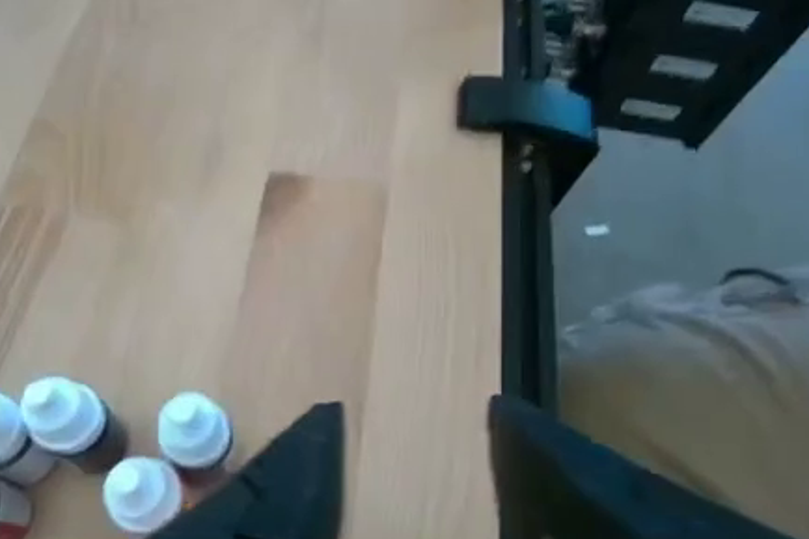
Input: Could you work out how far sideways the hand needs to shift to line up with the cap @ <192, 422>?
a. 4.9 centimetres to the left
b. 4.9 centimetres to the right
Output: a. 4.9 centimetres to the left
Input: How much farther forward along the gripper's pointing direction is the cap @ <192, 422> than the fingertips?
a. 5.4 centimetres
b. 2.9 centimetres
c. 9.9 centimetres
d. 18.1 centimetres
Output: b. 2.9 centimetres
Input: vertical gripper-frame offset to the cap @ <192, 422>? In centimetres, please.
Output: 1.9 centimetres down
